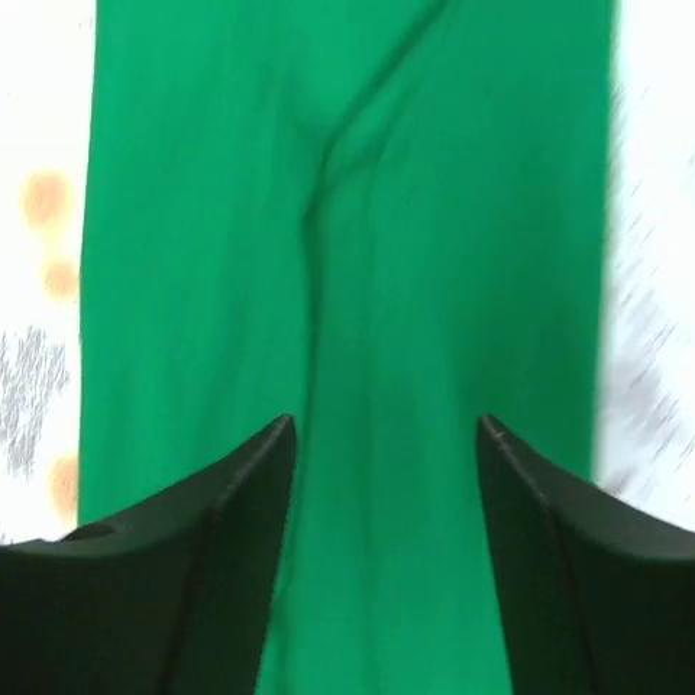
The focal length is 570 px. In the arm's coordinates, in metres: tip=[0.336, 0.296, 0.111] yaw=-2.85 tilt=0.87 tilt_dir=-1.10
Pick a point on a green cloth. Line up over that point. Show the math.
Green cloth: pixel (346, 220)
Going straight down, the gripper lands at: (433, 396)
Gap right in the picture ≈ -0.037 m
Gap up in the picture ≈ 0.074 m
Picture right, in the arm's axes = (cos(yaw), sin(yaw)) = (cos(-2.85), sin(-2.85)) = (-0.958, -0.287)
Picture up, in the arm's axes = (-sin(yaw), cos(yaw)) = (0.287, -0.958)
Move = gap right × picture right + gap up × picture up = -0.037 × (-0.958, -0.287) + 0.074 × (0.287, -0.958) = (0.057, -0.060) m
Goal = tip + move = (0.336, 0.296) + (0.057, -0.060) = (0.393, 0.236) m
Length of the move = √(0.057² + (-0.060)²) = 0.083 m
Lined up before moving (within 0.02 m)? 0.083 ≥ 0.02, so no
